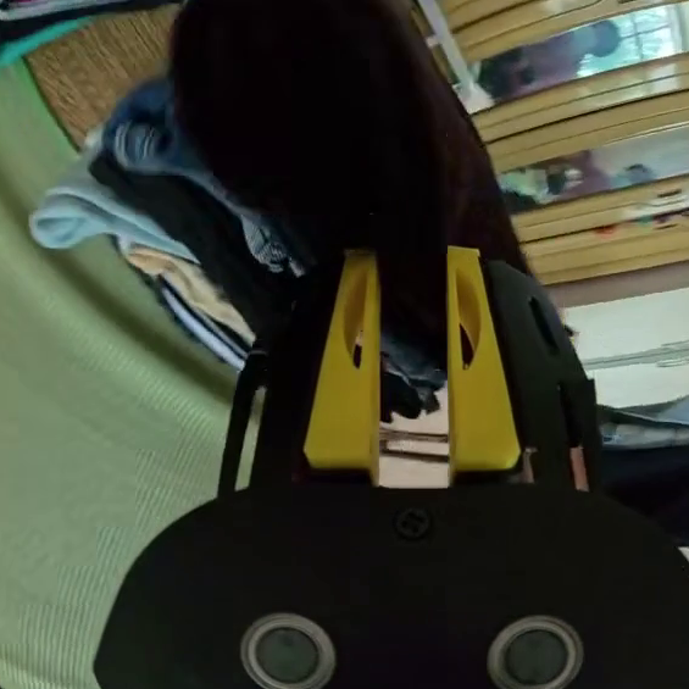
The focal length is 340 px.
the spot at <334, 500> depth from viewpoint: 6cm
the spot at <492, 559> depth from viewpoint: 5cm
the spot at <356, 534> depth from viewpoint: 5cm
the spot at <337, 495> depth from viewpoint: 6cm
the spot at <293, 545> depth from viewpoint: 5cm
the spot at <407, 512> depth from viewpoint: 6cm
